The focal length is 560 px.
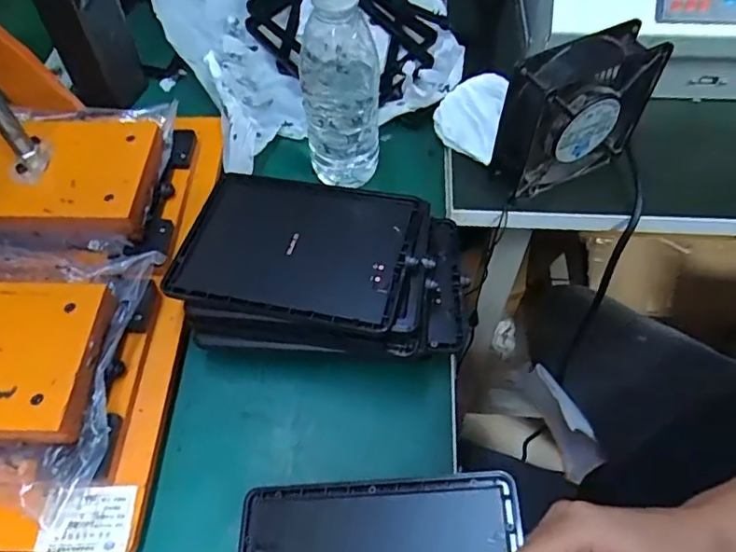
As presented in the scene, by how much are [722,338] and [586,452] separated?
1.830ft

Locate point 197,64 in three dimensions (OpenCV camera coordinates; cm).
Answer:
(-17.6, -21.8, 57.4)

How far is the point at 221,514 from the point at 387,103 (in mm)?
387

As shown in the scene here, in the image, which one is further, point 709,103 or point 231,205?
point 709,103

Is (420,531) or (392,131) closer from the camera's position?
(420,531)

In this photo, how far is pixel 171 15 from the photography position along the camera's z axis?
58.8 centimetres

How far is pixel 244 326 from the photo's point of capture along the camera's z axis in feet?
1.252

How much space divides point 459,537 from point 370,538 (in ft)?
0.165

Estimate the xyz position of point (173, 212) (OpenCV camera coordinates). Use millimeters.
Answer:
(-160, -53, 458)

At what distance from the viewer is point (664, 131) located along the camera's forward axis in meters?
0.578

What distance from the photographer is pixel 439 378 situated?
391 mm

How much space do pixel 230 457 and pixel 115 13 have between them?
416 mm

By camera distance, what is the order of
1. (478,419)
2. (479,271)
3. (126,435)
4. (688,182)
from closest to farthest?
1. (126,435)
2. (688,182)
3. (479,271)
4. (478,419)

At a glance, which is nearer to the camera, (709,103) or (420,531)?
(420,531)

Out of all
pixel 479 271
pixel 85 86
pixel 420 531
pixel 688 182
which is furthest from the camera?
pixel 479 271

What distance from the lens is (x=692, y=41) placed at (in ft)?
1.542

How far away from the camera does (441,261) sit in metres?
0.432

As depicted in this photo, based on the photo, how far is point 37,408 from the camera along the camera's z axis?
33.3 centimetres

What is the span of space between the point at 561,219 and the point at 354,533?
305 mm

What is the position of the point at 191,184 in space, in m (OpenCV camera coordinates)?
(-0.153, -0.080, 0.483)

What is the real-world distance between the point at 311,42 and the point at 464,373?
73.5 centimetres

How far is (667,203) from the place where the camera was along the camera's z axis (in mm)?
658

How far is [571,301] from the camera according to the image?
29.95 inches
